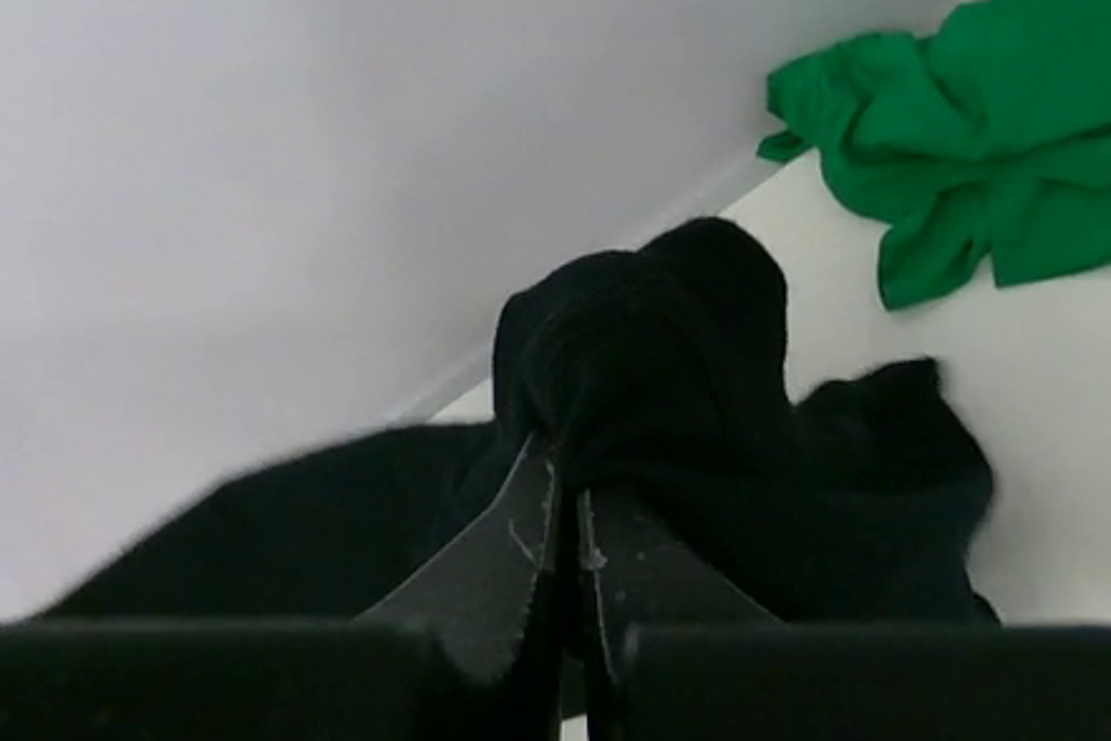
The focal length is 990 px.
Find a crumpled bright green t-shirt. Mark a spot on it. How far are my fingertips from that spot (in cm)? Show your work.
Where the fingertips would meet: pixel (569, 440), depth ≈ 14.9 cm
Crumpled bright green t-shirt: pixel (1016, 149), depth ≈ 58.8 cm
Ahead = object depth - fingertip depth = 58.8 - 14.9 = 43.9 cm
Right of the fingertips ≈ 26.2 cm
Down from the fingertips ≈ -11.2 cm
Straight-line distance = sqrt(ahead^2 + right^2 + down^2) = sqrt(43.9^2 + 26.2^2 + (-11.2)^2) = 52.3 cm
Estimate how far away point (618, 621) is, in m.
0.08
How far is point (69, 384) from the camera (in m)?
0.77
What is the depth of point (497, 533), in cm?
10.0
